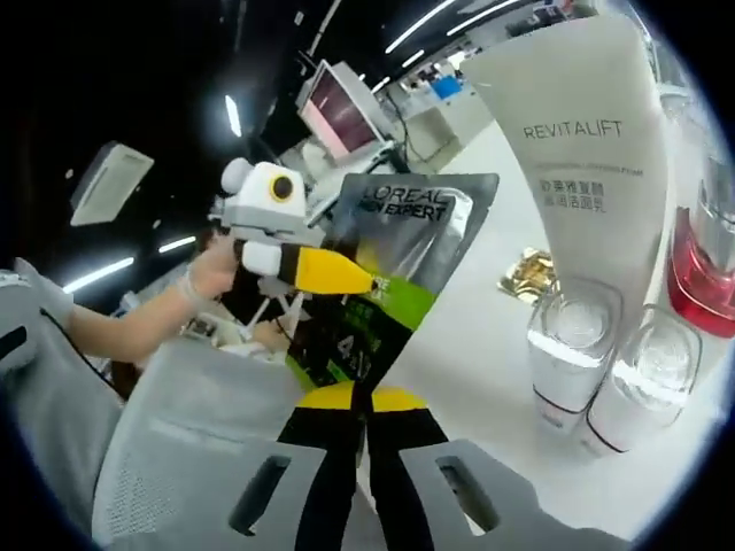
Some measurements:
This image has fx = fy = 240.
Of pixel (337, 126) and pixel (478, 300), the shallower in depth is pixel (478, 300).
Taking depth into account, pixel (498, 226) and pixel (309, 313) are 25.4 centimeters apart.
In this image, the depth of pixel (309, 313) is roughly 17.4 centimeters.
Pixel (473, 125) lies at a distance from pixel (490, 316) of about 276.9 centimeters.
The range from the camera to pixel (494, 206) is 30.9 centimeters.
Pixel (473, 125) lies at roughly 209.7 centimeters from the camera.
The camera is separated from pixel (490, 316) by 20.0 centimeters.
